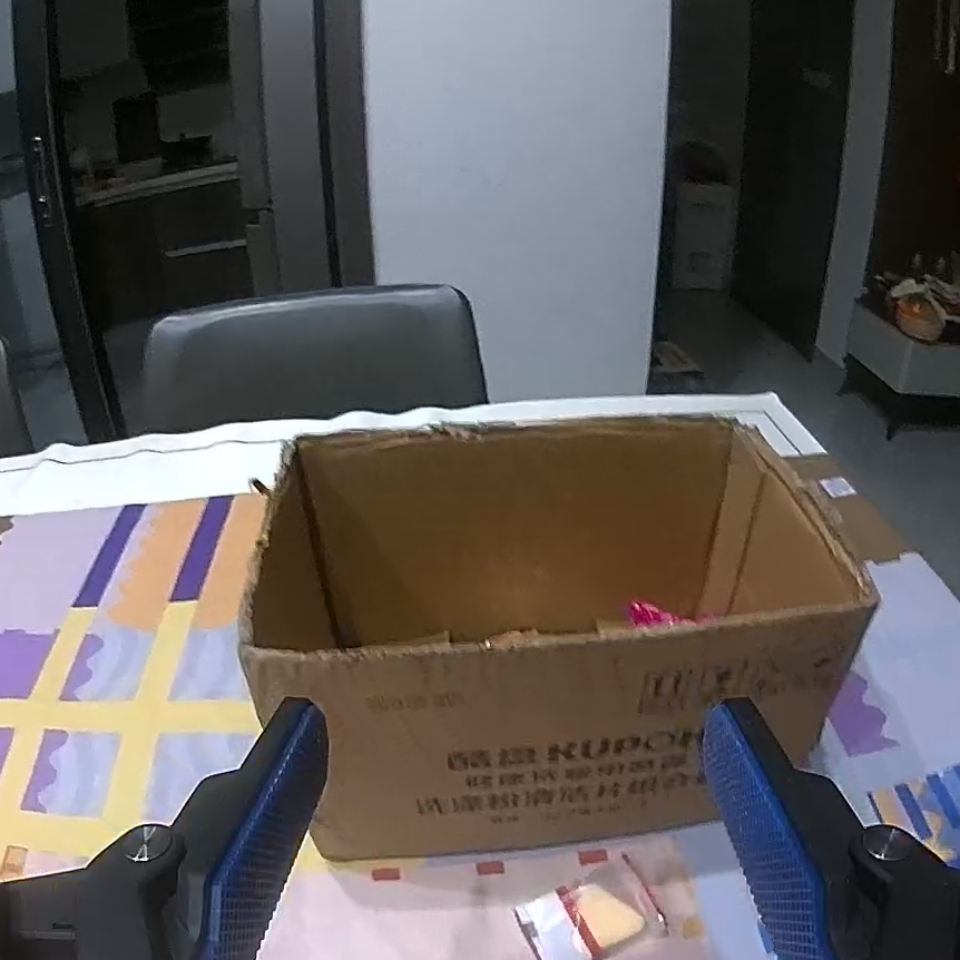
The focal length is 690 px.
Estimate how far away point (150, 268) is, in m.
2.88
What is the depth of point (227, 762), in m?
0.34
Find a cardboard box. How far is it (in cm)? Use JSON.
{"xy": [440, 586], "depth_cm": 38.0}
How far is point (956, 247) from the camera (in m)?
2.05
